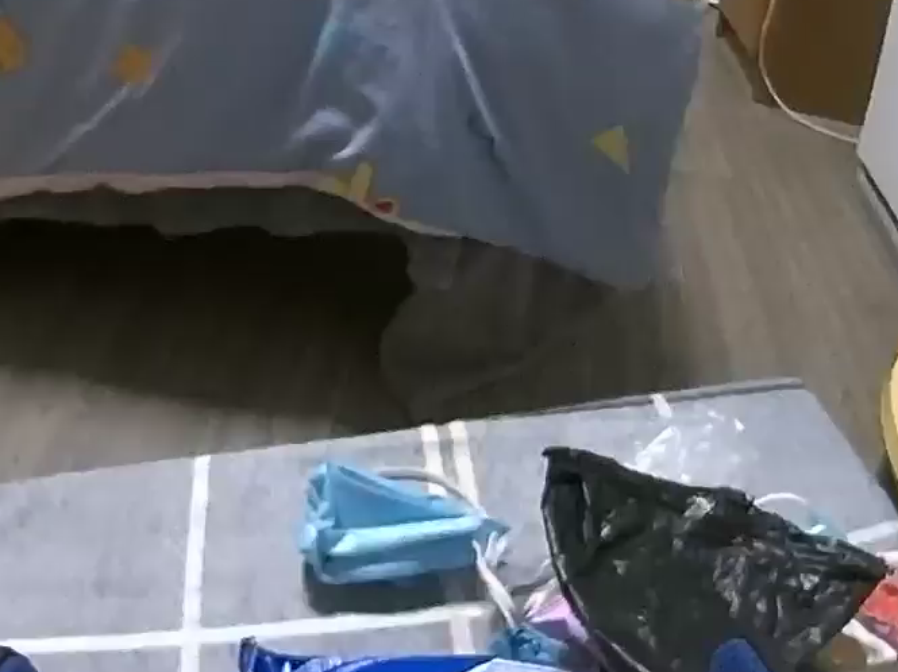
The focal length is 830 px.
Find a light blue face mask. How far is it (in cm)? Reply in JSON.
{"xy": [366, 528], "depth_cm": 35.2}
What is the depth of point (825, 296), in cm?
92.0
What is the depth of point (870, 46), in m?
1.232
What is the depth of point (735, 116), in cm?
131.8
